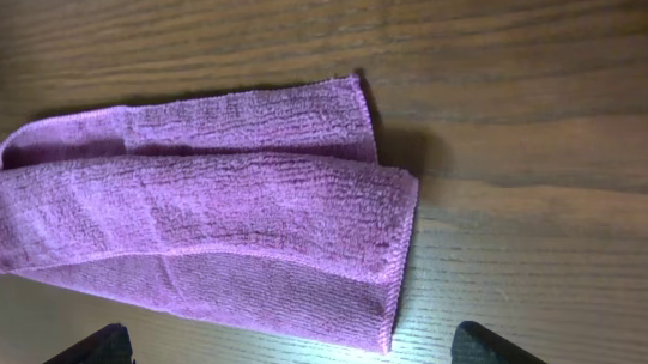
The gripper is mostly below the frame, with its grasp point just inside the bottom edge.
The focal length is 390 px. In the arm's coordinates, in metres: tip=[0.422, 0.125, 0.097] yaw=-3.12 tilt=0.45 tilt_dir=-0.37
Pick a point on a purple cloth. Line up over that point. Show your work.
Purple cloth: pixel (211, 210)
Going straight down, the gripper lands at: (363, 248)
Offset right in the picture ≈ -0.082 m
Offset up in the picture ≈ 0.005 m
Picture right, in the arm's axes = (cos(yaw), sin(yaw)) = (cos(-3.12), sin(-3.12)) = (-1.000, -0.022)
Picture up, in the arm's axes = (-sin(yaw), cos(yaw)) = (0.022, -1.000)
Move = offset right × picture right + offset up × picture up = -0.082 × (-1.000, -0.022) + 0.005 × (0.022, -1.000) = (0.082, -0.003) m
Goal = tip + move = (0.422, 0.125) + (0.082, -0.003) = (0.504, 0.122) m
Distance to move = √(0.082² + (-0.003)²) = 0.082 m
Lined up to begin with (within 0.02 m)? 0.082 ≥ 0.02, so no
